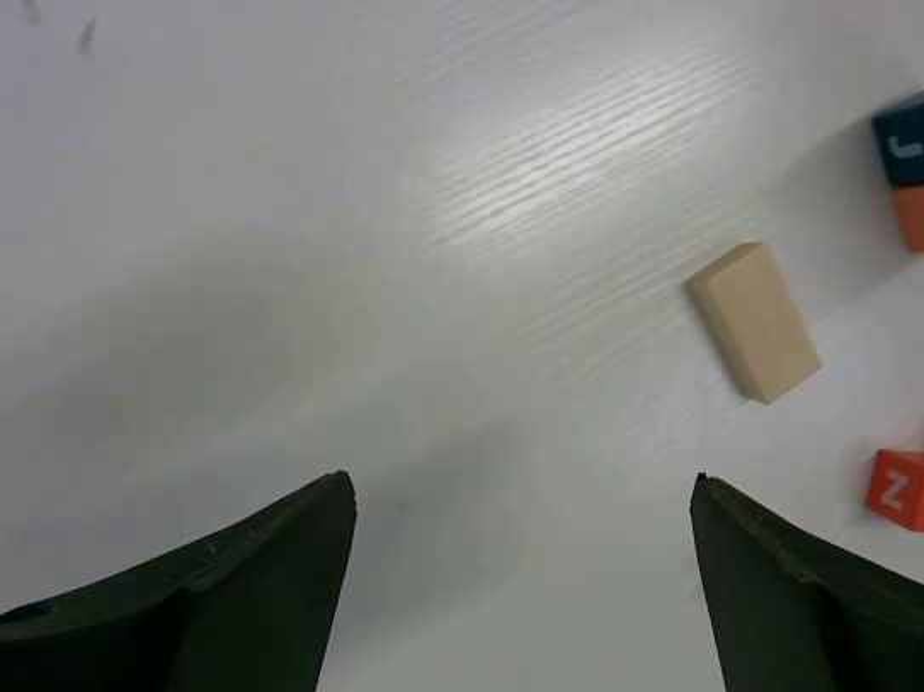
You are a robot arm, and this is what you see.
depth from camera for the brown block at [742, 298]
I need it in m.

0.258 metres

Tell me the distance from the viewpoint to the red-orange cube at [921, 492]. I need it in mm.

282 millimetres

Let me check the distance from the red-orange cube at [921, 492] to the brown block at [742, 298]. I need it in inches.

4.6 inches

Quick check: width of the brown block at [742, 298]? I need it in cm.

3.4 centimetres

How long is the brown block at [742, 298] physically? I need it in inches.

2.4 inches

